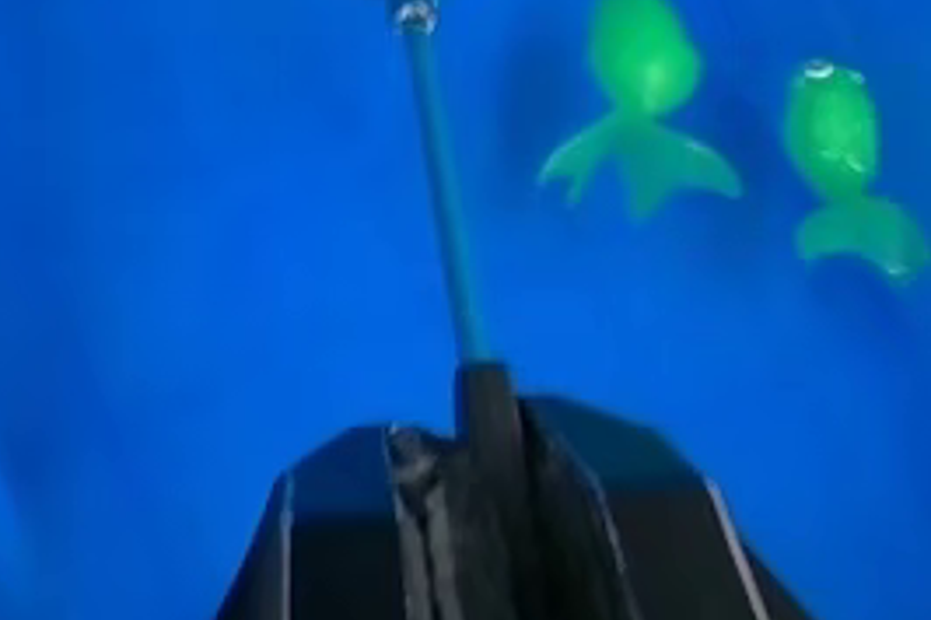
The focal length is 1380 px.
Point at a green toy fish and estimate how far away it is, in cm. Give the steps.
Pixel: (649, 68)
Endpoints: (630, 211), (688, 38)
Span in the image = √((688 - 630)² + (211 - 38)²) = 182 px
Real span ≈ 2.9 cm
Depth = focal length · real span / span in the image = 1380 · 2.9 / 182 = 22.0 cm
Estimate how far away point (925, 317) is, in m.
0.231
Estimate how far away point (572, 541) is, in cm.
7.3
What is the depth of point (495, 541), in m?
0.079
